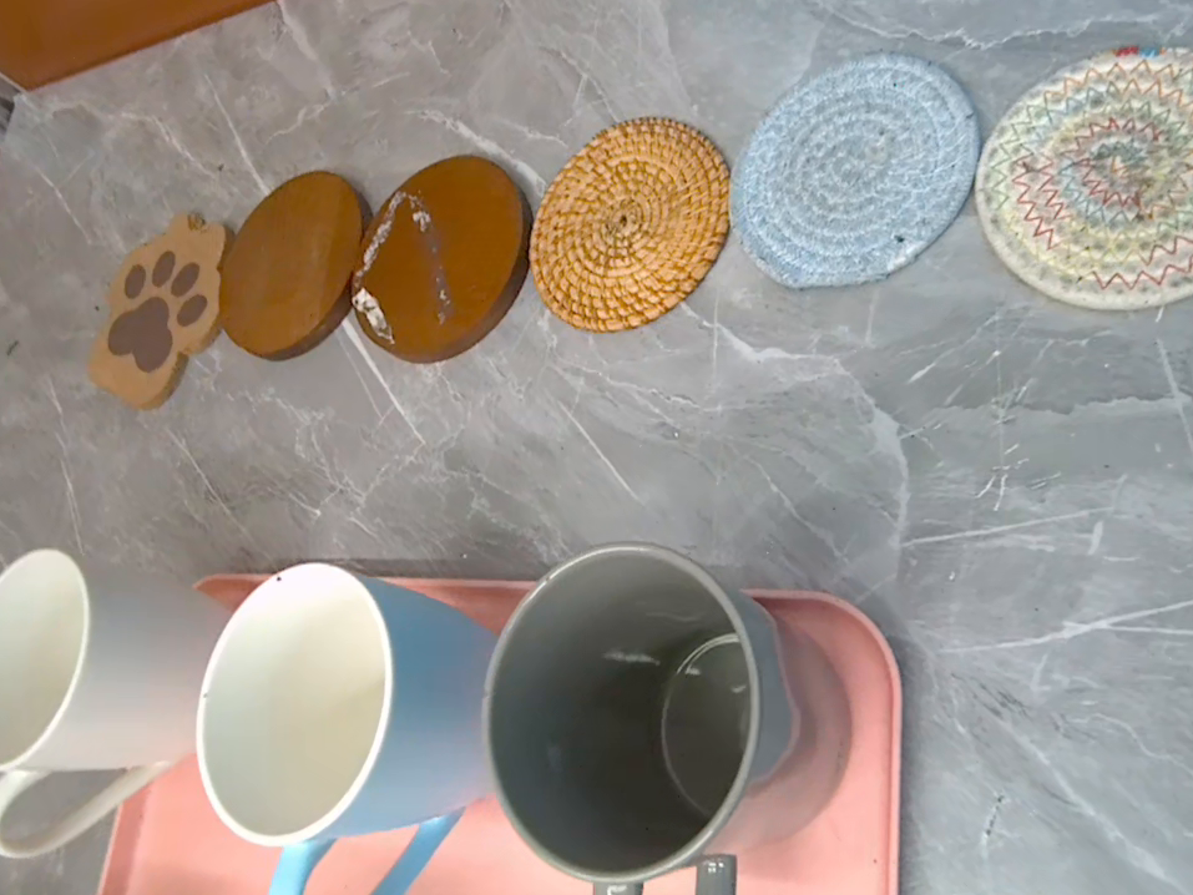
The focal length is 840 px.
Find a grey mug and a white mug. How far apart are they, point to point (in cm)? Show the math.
Grey mug: pixel (660, 708), depth ≈ 32.1 cm
White mug: pixel (86, 646), depth ≈ 32.1 cm
Offset across the image ≈ 22.0 cm
Depth offset = 32.1 - 32.1 = 0.0 cm
Total distance = sqrt(offset across the image^2 + depth offset^2) = sqrt(22.0^2 + 0.0^2) = 22.0 cm
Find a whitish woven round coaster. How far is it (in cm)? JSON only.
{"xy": [1133, 195], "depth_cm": 31.1}
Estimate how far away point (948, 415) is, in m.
0.323
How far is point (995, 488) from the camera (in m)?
0.308
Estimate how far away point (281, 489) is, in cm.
45.5
